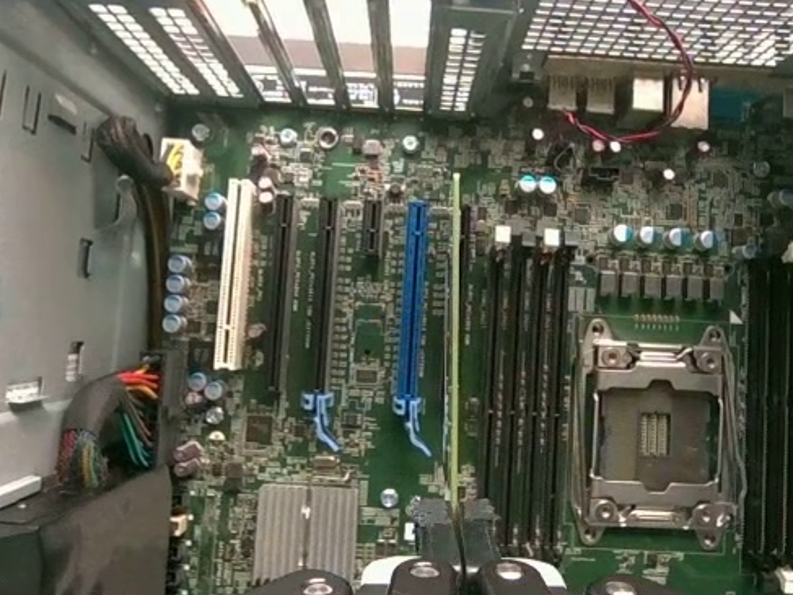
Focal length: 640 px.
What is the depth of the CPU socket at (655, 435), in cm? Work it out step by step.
Physical span ≈ 8.3 cm
Edge pixels: (654, 527), (657, 345)
Span in pixels = sqrt((657 - 654)^2 + (527 - 345)^2) = 182 px
Distance = focal length * physical span / span in pixels = 640 * 8.3 / 182 = 29.2 cm
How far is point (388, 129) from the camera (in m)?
0.31
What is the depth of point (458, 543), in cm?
13.5
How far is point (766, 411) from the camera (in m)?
0.30
